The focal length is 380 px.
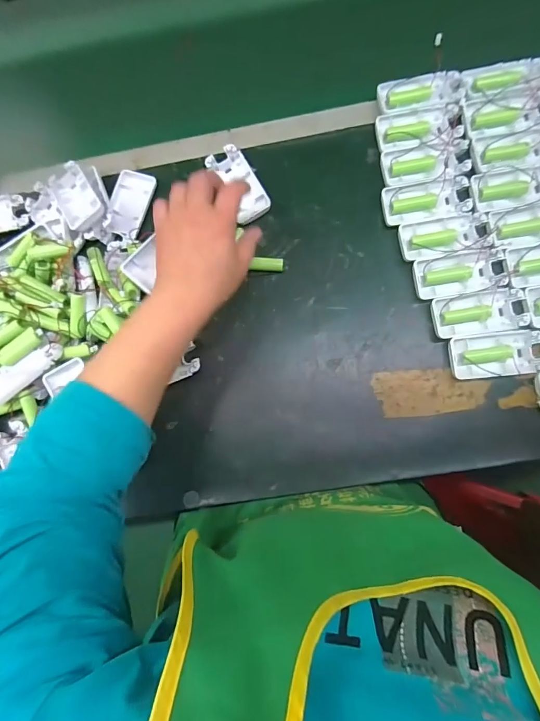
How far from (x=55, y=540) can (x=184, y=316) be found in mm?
190

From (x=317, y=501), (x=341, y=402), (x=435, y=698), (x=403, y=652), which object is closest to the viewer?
(x=435, y=698)

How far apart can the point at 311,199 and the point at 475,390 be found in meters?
0.286

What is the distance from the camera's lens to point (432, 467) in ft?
1.319

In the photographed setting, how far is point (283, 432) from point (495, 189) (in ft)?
1.215

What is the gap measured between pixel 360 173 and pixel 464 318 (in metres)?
0.210

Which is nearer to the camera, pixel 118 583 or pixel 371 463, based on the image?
pixel 118 583

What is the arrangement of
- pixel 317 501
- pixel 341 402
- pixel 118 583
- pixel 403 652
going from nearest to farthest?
pixel 403 652
pixel 118 583
pixel 317 501
pixel 341 402

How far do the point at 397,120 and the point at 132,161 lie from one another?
32.9 cm

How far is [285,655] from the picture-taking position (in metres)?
0.189

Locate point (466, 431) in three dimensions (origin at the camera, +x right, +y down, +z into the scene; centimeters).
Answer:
(21.2, 7.6, 40.5)

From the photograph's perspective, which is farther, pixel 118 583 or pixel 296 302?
pixel 296 302

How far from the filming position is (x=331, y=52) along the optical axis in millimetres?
528

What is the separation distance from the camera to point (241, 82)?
1.795 ft

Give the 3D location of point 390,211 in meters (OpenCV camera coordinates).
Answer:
(0.139, -0.172, 0.434)

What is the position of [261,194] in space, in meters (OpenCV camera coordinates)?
(-0.010, -0.196, 0.444)

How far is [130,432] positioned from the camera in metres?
0.321

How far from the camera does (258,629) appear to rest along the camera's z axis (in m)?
0.197

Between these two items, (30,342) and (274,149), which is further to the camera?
(274,149)

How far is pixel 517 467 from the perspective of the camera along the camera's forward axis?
1013mm

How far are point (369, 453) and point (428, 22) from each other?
561 millimetres

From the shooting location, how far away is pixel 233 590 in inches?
8.36

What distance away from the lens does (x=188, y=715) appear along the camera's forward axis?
149 millimetres
